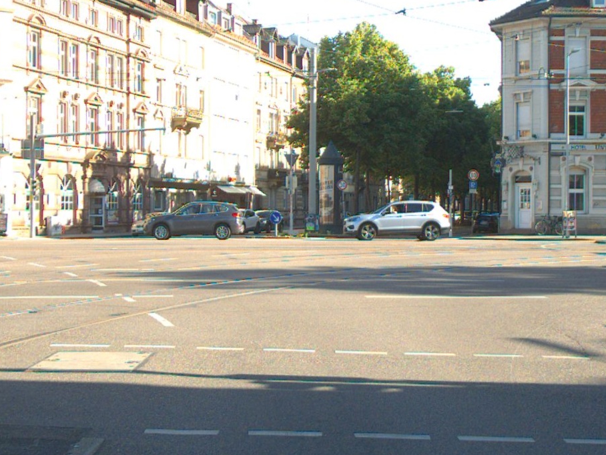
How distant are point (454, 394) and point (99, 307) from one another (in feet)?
23.7

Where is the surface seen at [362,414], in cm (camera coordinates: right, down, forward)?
(42, 126, 763)

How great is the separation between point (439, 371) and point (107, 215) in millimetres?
62329

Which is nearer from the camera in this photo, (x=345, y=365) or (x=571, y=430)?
(x=571, y=430)

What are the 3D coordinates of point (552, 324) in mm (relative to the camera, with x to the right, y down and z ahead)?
(3087, 1139, 13324)

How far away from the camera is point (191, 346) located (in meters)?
10.8

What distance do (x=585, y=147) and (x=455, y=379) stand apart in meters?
50.2

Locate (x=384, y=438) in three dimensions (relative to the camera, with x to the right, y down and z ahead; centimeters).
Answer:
(52, 128, 689)

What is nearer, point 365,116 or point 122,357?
point 122,357

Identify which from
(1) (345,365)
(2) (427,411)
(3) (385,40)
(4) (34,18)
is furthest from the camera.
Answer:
(3) (385,40)

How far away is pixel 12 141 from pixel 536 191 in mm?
28545

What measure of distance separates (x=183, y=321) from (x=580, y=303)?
6231mm

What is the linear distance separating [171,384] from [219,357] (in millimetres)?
1620

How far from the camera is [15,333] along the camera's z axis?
1181 centimetres

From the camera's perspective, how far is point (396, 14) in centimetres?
2375

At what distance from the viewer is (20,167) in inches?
2361

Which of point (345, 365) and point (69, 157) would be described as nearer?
point (345, 365)

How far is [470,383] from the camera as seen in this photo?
8.99 metres

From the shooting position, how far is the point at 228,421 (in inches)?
292

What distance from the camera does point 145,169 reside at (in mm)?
75661

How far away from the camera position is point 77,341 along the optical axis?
435 inches

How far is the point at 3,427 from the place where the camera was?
275 inches

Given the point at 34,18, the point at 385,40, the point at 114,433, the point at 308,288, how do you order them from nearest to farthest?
the point at 114,433 → the point at 308,288 → the point at 34,18 → the point at 385,40
